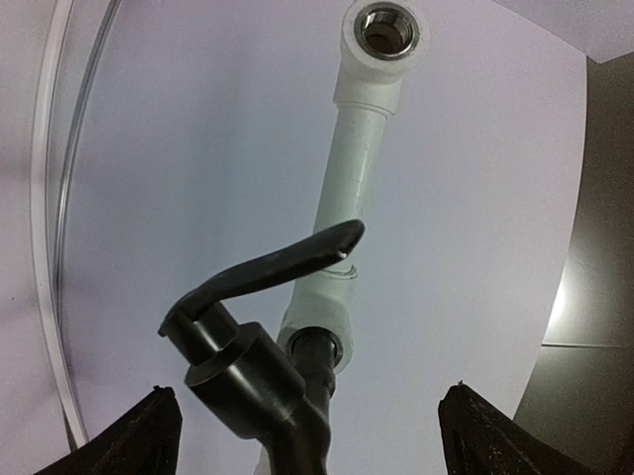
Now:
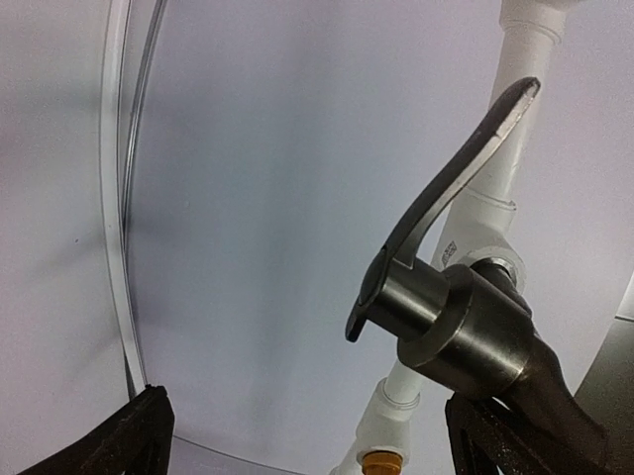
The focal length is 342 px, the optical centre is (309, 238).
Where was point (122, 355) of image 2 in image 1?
[60, 409]
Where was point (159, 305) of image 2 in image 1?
[93, 361]
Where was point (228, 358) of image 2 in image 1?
hidden
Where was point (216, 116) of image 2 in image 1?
[136, 183]
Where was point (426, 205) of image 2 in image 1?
moved
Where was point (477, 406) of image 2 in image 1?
on the gripper
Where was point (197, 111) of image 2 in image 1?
[119, 178]
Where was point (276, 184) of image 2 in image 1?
[191, 247]
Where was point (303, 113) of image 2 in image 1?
[213, 179]
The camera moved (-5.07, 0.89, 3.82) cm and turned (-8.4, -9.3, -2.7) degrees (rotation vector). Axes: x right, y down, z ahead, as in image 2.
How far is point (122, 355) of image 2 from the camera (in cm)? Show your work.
In image 1: (60, 409)
Lens distortion: too large to triangulate
Depth by eye ≈ 53.1 cm
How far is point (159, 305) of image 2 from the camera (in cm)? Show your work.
In image 1: (93, 361)
Lens distortion: too large to triangulate
Depth by eye ≈ 56.8 cm
